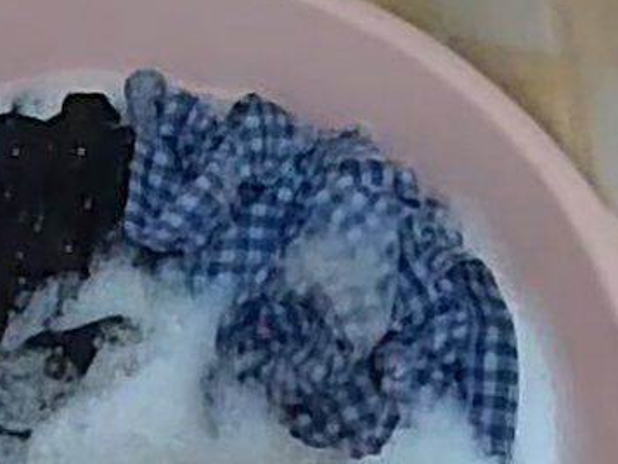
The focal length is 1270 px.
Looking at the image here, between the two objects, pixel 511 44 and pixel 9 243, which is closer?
pixel 9 243

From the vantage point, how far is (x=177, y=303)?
59.4 centimetres

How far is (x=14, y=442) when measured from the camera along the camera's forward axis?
0.559 metres

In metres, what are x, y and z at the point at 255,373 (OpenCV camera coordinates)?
(-0.024, 0.064, 0.577)

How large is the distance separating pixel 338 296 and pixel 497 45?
188 mm

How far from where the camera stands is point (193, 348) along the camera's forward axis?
0.585 metres

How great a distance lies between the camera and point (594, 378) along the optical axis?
22.56 inches

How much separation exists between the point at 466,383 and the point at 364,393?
0.079 meters

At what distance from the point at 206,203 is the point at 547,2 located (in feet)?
0.591

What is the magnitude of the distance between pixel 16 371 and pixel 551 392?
0.245 metres

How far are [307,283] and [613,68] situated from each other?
0.163 m

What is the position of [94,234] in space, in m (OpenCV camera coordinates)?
(-0.099, 0.001, 0.583)

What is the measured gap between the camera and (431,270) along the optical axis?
1.808ft

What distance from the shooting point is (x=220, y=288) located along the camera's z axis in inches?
23.76

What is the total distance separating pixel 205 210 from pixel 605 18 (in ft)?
0.626

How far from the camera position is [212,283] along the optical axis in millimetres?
604

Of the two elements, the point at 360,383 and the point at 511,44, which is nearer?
the point at 360,383

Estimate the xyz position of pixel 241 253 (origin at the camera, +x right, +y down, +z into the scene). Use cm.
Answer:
(-3.2, 1.0, 60.4)

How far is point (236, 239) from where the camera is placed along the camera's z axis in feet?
1.980

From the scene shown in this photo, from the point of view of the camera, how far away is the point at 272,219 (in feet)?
1.987

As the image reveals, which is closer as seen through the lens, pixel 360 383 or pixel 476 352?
pixel 360 383
